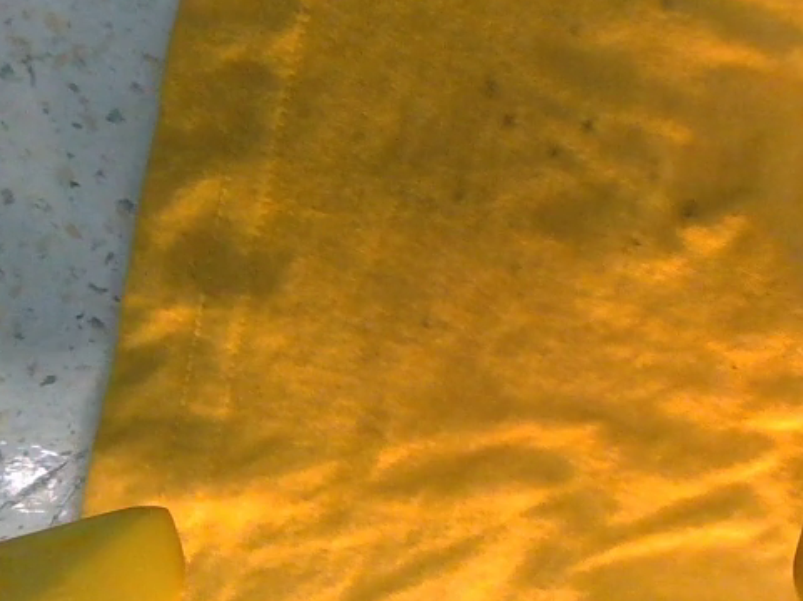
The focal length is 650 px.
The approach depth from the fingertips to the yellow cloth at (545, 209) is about 5.8 cm.
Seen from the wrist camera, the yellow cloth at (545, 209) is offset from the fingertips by 1.2 cm right.
